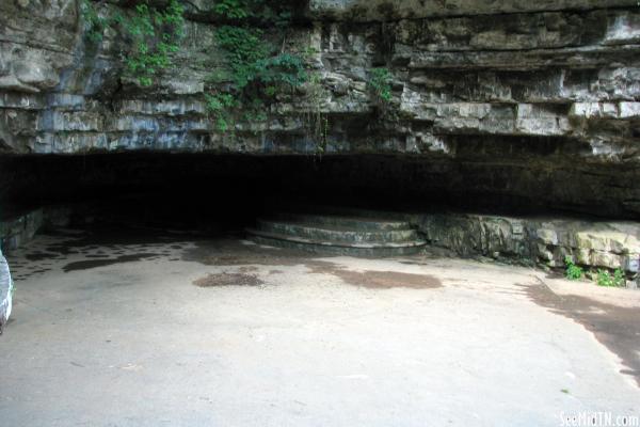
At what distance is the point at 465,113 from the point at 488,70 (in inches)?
33.3

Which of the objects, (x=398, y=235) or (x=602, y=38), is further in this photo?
(x=398, y=235)

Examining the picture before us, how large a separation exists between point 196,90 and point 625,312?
7.87 metres

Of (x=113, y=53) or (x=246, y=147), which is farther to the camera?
(x=246, y=147)

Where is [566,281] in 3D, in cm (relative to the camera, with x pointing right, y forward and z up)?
(429, 907, -118)

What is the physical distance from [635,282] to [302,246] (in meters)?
6.20

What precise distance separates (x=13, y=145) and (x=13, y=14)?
2078 mm

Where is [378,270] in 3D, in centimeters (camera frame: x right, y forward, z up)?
(105, 939, -103)

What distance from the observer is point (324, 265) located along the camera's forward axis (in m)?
9.67

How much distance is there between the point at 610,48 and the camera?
27.5 ft

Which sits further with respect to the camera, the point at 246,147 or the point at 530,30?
the point at 246,147

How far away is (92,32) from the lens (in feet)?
26.6

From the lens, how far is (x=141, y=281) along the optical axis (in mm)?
7965

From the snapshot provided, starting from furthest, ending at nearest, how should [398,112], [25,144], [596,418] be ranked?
1. [398,112]
2. [25,144]
3. [596,418]

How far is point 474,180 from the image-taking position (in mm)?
12234

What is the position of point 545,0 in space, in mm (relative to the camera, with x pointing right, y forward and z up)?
(3703, 8570, 3493)

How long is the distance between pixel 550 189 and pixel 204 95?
24.6ft

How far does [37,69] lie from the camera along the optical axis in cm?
744

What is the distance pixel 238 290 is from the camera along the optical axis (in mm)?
7590

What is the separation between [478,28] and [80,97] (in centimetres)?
691

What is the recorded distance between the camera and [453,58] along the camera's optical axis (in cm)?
940

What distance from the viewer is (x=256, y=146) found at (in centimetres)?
1119

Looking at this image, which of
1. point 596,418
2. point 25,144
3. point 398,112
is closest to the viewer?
point 596,418
